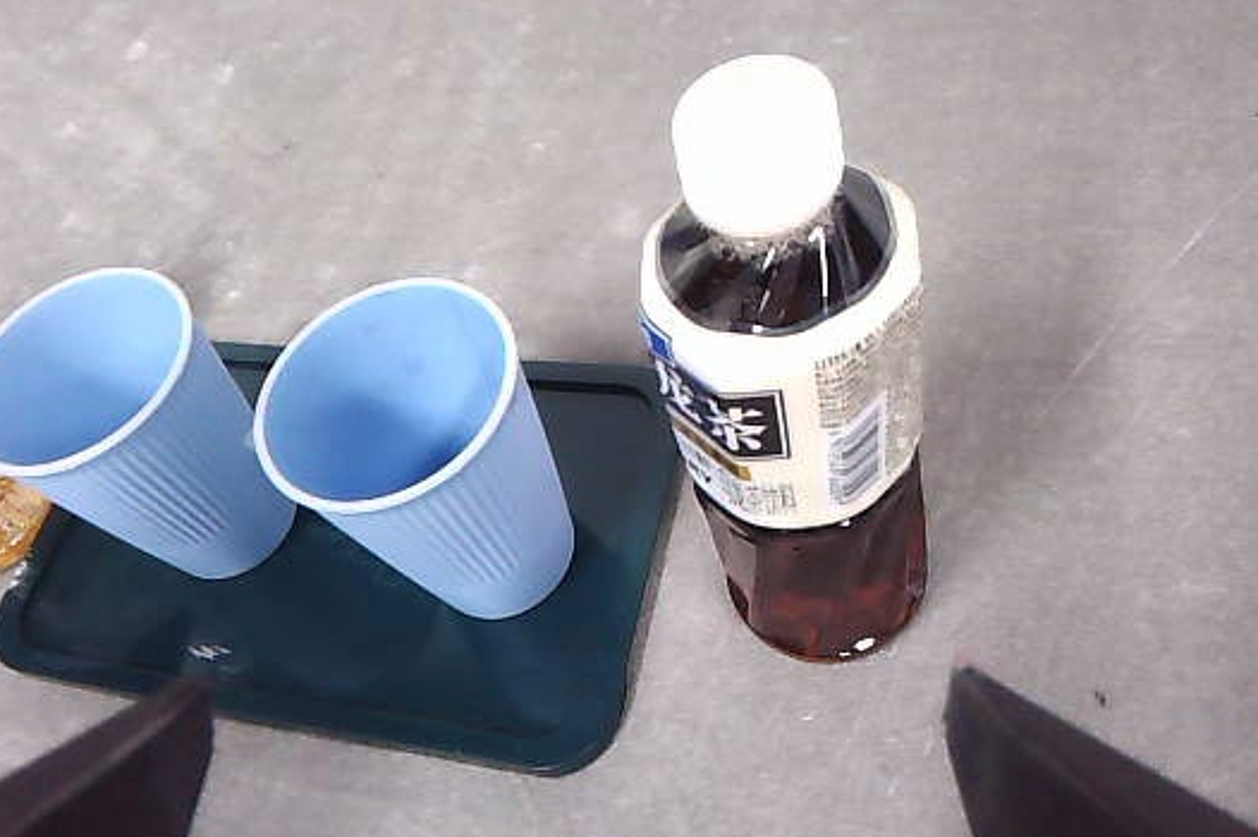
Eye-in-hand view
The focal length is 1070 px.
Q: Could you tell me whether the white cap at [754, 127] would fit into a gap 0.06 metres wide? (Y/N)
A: Y.
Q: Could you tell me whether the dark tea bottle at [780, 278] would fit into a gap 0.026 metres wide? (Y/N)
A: N.
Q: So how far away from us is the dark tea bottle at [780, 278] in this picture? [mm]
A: Around 212 millimetres.
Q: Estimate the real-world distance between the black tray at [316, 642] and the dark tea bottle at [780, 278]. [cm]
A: Around 25.7 centimetres.
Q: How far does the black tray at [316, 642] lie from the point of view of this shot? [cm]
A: Around 40.2 centimetres.
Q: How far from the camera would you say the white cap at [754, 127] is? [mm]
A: Around 203 millimetres.
